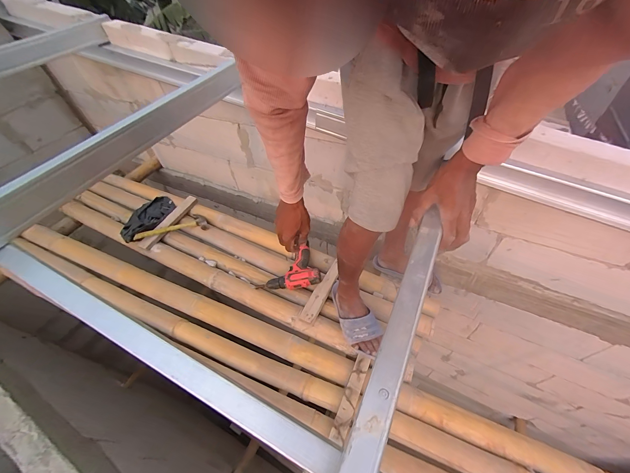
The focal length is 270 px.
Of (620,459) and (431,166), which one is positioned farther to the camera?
(620,459)

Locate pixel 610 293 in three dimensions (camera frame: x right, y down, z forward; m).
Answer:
(0.907, 0.173, 0.826)

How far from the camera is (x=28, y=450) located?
771mm

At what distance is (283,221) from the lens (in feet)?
1.92

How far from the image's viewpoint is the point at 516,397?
148.0 centimetres

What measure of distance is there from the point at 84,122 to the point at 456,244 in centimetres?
220.1

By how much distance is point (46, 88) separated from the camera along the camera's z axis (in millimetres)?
1524

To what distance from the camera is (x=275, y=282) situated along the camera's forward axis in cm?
91.3

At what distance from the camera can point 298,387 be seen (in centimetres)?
74.8

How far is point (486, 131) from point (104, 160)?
736mm

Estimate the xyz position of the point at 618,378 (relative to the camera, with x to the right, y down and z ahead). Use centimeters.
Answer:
(115.5, 54.1, 102.7)

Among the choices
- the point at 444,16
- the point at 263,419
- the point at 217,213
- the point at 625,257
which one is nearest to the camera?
the point at 444,16

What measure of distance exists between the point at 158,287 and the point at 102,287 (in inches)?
7.56

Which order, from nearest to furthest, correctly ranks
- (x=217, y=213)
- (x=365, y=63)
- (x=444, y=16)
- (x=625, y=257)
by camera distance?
(x=444, y=16) → (x=365, y=63) → (x=625, y=257) → (x=217, y=213)

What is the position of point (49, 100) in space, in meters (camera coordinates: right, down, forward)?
(-1.532, -0.783, 1.555)

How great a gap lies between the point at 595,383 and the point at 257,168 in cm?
166.5

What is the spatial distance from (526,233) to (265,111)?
2.785 ft

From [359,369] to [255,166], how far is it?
896 mm

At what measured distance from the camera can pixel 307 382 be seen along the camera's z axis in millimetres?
746

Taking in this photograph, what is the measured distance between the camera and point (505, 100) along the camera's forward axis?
1.214ft

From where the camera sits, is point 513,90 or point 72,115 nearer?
point 513,90

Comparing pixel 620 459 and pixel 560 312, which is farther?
pixel 620 459

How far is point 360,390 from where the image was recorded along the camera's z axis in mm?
699
